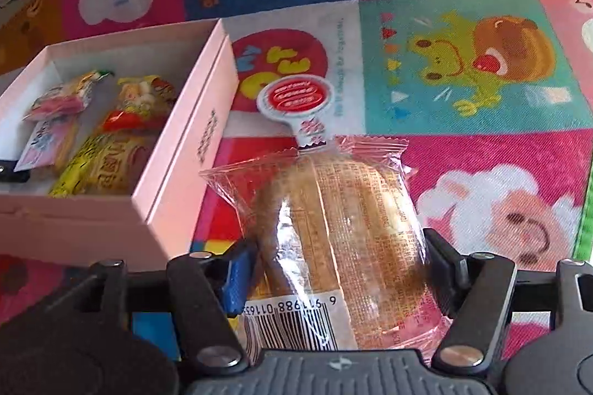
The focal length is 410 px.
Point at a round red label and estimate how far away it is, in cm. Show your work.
Pixel: (294, 93)
Endpoints: (267, 95), (327, 95)
Apparent span = 327 − 267 = 60 px
True span ≈ 4.9 cm
Depth = focal length × true span ÷ apparent span = 410 × 4.9 ÷ 60 = 33.5 cm
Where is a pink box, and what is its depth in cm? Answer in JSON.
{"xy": [146, 227], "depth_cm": 18.6}
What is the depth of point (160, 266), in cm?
21.0
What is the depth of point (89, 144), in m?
0.276
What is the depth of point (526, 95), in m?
0.325
